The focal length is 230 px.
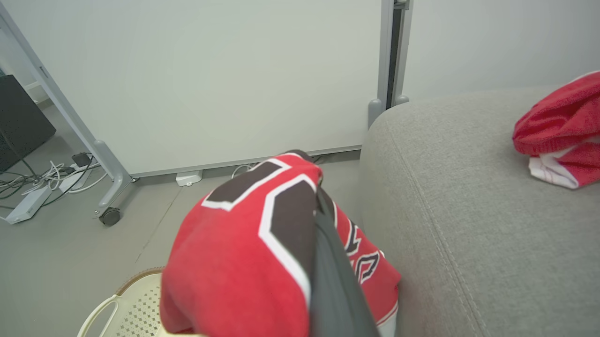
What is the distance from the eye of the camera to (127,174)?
0.880 m

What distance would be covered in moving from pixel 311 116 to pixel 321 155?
217mm

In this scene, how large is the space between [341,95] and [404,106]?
0.290m

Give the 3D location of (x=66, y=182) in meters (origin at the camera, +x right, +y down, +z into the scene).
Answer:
(-1.105, 0.070, 1.041)

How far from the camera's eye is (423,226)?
24.1 centimetres

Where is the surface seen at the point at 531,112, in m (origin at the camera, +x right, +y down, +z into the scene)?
(0.228, -0.054, 0.209)

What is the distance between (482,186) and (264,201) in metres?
0.265

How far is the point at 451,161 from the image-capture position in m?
0.272

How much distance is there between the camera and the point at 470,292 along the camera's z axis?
17.6 cm

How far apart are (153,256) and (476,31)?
108.9cm

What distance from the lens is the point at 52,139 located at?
1654mm

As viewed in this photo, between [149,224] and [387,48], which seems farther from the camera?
[149,224]

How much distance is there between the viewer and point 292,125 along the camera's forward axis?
0.747m

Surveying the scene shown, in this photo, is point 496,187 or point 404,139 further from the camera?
point 404,139

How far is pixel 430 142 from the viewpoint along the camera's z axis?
0.312 meters

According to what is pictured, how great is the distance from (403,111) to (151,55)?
661 millimetres

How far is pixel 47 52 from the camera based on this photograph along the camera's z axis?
59.8 cm

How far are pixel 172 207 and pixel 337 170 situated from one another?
24.02 inches

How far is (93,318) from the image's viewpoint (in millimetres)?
370

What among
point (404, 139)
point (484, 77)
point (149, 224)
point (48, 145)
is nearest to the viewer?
point (404, 139)

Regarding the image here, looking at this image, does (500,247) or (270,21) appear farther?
(270,21)

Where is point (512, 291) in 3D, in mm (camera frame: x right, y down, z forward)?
(162, 94, 162)

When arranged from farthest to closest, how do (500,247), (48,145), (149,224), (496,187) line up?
(48,145) > (149,224) > (496,187) > (500,247)
